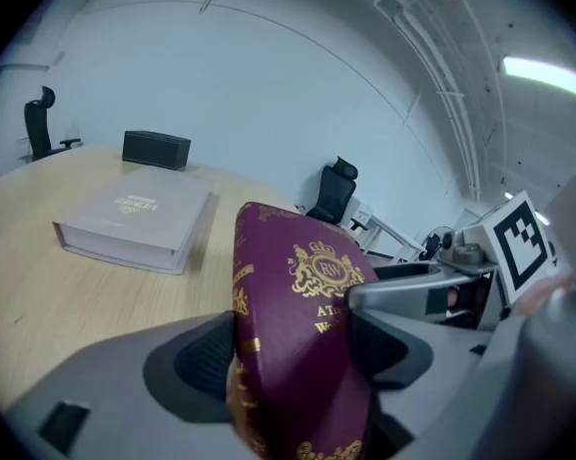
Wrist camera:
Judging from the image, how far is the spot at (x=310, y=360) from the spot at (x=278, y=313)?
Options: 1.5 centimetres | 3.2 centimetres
3.2 centimetres
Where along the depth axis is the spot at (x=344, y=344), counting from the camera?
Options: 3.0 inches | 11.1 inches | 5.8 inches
3.0 inches
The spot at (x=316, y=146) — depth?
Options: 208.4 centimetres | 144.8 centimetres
144.8 centimetres
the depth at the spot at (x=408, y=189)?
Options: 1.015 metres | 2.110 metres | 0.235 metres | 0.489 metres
2.110 metres
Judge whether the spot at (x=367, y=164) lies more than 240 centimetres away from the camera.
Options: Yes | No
No
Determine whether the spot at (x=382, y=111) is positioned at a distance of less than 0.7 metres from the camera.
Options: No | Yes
No
